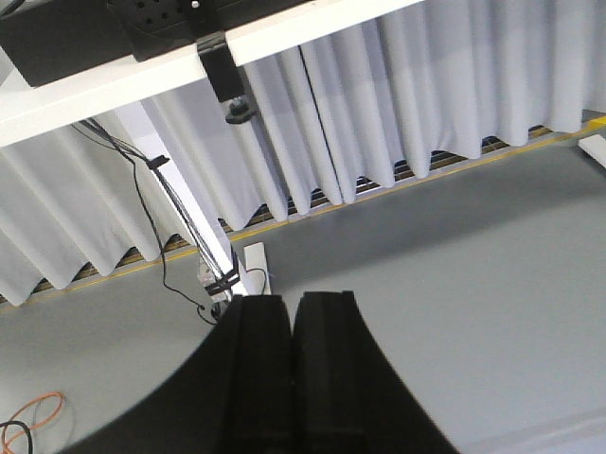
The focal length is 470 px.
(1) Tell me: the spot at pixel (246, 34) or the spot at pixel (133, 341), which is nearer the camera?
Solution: spot at pixel (246, 34)
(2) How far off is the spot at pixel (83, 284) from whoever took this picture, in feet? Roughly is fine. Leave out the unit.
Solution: 5
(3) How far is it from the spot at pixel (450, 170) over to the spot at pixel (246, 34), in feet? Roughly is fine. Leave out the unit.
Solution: 4
